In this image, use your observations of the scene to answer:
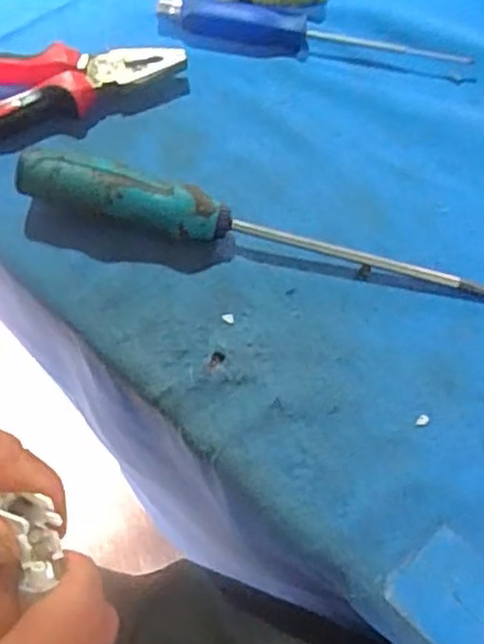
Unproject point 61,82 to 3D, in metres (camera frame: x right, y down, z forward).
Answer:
(-0.100, -0.133, 0.388)

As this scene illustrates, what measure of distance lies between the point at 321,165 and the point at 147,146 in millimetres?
99

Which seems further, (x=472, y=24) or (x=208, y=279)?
(x=472, y=24)

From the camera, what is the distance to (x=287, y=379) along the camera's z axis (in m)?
0.335

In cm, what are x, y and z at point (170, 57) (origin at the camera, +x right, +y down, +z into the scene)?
(-4.1, -15.3, 40.6)

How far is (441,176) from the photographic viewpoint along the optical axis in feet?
1.292

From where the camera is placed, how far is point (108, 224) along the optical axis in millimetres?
362

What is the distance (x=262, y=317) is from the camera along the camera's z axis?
1.148 ft

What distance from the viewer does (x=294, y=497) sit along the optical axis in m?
0.309

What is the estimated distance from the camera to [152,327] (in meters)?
0.344

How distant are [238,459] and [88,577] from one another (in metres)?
0.081

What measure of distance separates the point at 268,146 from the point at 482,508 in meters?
0.224

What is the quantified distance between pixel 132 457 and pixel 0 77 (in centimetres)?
23.3

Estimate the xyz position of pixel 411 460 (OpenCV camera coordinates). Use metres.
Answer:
(0.076, 0.062, 0.319)

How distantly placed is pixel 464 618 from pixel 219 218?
209mm

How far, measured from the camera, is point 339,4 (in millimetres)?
457

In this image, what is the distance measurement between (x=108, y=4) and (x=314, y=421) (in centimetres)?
29.6

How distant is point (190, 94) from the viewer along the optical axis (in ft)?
1.375

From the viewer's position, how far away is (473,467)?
31.9 cm

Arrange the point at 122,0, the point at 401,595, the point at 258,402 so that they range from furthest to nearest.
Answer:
the point at 122,0, the point at 258,402, the point at 401,595

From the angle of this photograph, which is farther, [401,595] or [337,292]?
[337,292]

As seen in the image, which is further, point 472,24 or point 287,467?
point 472,24

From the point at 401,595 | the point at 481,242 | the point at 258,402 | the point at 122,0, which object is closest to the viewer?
the point at 401,595
